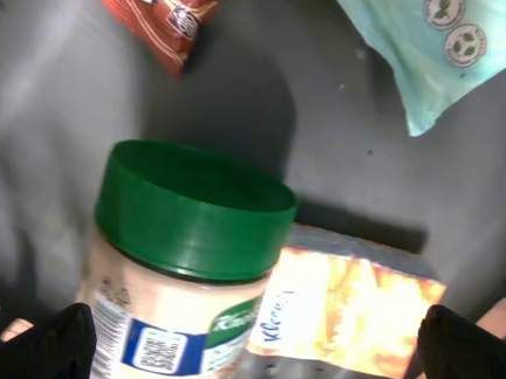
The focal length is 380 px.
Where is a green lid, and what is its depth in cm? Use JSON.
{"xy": [196, 212], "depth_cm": 10.4}
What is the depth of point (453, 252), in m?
0.17
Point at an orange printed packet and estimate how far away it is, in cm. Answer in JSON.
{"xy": [354, 289], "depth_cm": 15.3}
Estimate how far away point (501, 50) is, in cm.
13.3
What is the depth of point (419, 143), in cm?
16.0
